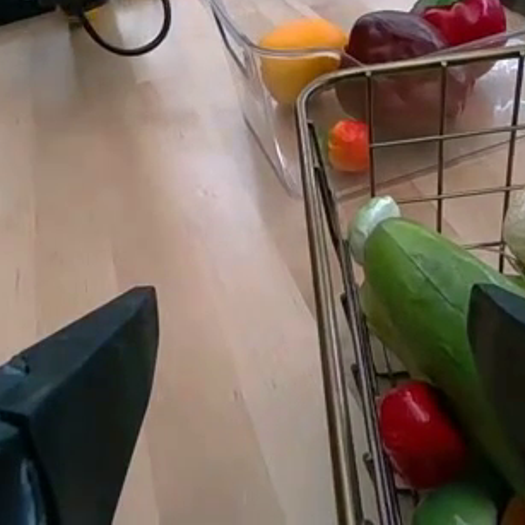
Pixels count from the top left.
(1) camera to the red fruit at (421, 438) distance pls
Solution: about 17.8 cm
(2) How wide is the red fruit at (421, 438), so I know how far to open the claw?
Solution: about 2.3 cm
